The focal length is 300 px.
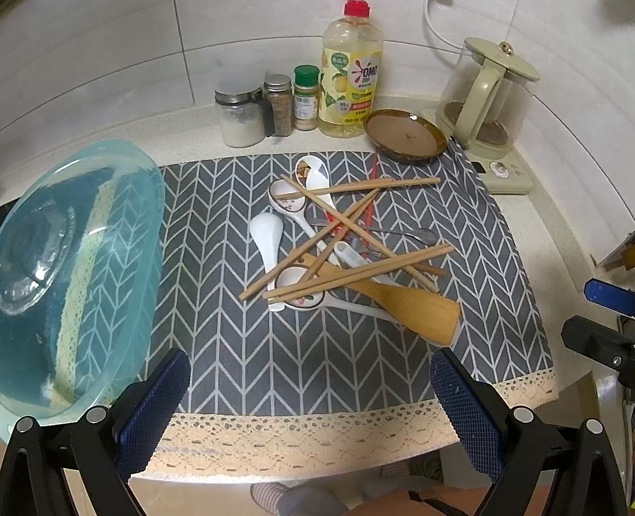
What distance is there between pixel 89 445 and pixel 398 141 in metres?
0.529

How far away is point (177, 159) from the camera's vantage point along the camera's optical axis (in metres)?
0.435

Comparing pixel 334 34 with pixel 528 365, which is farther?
pixel 334 34

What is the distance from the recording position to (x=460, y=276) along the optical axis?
0.345 meters

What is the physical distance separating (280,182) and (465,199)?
0.929 feet

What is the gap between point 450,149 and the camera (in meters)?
0.404

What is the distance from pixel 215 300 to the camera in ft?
1.019

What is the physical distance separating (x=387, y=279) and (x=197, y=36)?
1.535 feet

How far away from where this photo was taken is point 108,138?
449mm

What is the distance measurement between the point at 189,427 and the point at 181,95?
51.6 cm

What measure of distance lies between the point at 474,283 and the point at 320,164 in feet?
0.853

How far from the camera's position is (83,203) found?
1.212 feet

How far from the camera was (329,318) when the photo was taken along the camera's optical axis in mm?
309

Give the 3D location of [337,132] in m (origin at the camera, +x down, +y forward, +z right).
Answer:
(-0.211, 0.468, 0.035)

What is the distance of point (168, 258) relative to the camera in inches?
13.23

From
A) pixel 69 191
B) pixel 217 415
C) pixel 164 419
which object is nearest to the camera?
pixel 164 419

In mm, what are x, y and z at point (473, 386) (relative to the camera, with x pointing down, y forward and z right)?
(41, 79, 50)

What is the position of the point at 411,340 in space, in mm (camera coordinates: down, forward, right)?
(88, 300, 102)

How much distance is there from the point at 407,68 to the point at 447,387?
21.84 inches

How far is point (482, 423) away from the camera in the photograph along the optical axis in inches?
2.61

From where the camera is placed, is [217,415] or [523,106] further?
[523,106]

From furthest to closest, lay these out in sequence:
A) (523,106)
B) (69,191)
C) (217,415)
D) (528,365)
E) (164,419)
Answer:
(523,106) → (69,191) → (528,365) → (217,415) → (164,419)

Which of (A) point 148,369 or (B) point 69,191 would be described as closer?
(A) point 148,369
